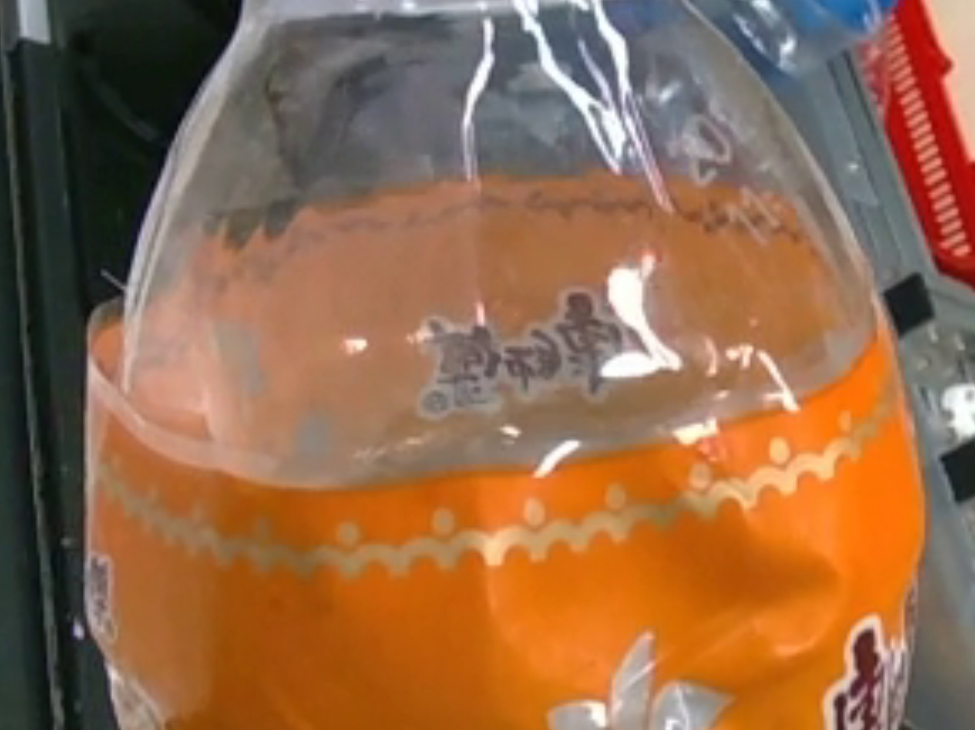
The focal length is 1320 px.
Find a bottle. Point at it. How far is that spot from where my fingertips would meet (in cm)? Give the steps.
Where the fingertips would meet: pixel (534, 646), depth ≈ 14.9 cm
Bottle: pixel (509, 506), depth ≈ 7.1 cm
Forward = object depth − fingertip depth = 7.1 − 14.9 = -7.8 cm
Right of the fingertips ≈ 0.2 cm
Down from the fingertips ≈ -1.7 cm
Straight-line distance = √(forward² + right² + down²) = √((-7.8)² + 0.2² + (-1.7)²) = 8.0 cm
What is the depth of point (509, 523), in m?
0.07
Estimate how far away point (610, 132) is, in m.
0.08
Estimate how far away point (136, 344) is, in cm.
8.1
